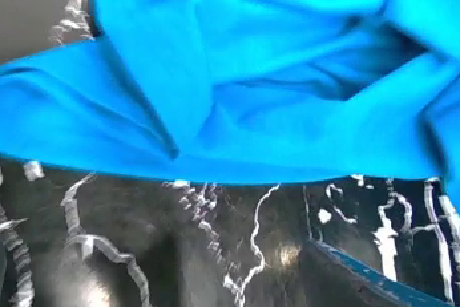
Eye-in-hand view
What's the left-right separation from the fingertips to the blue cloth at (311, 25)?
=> 7.2 cm right.
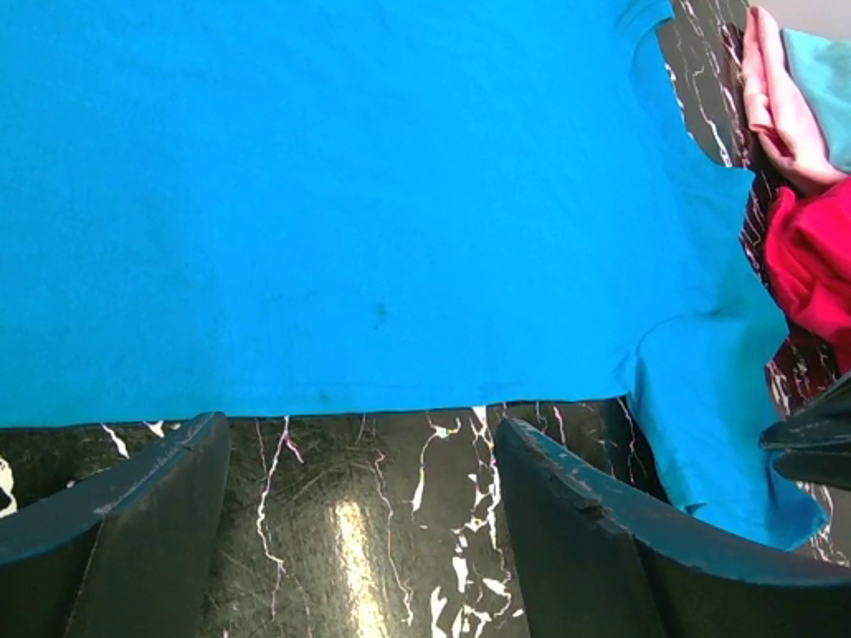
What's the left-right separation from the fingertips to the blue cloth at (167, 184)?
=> 7.8 cm left.
